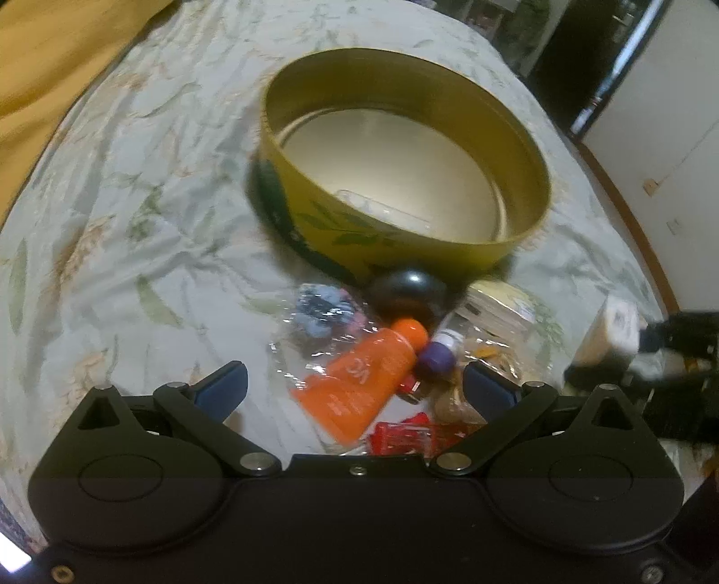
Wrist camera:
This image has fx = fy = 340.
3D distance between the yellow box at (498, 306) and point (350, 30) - 561 mm
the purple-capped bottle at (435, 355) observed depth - 218 mm
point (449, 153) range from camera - 371 mm
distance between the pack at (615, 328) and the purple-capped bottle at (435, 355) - 121 mm
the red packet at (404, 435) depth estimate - 199 mm
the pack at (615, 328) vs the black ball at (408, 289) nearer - the pack
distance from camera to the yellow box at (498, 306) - 211 mm
